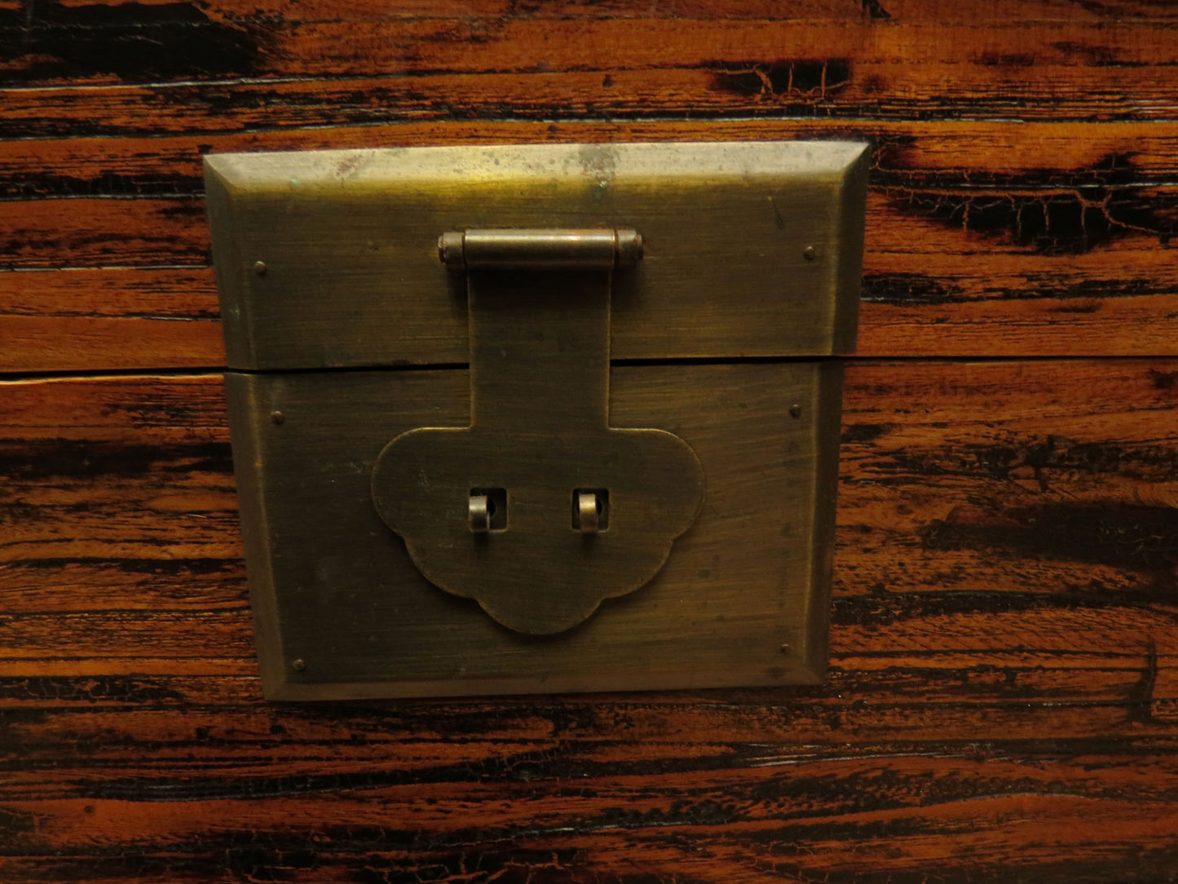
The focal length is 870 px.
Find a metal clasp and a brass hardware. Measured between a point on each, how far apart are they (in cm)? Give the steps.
Metal clasp: at (539, 444), depth ≈ 15.7 cm
Brass hardware: at (535, 410), depth ≈ 15.6 cm
Gap in the image plane ≈ 0.6 cm
Depth gap = 15.7 - 15.6 = 0.1 cm
Straight-line distance = √(gap in the image plane² + depth gap²) = √(0.6² + 0.1²) = 0.6 cm
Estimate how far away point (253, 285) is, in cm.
15.2
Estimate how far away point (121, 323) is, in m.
0.16
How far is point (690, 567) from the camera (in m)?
0.16
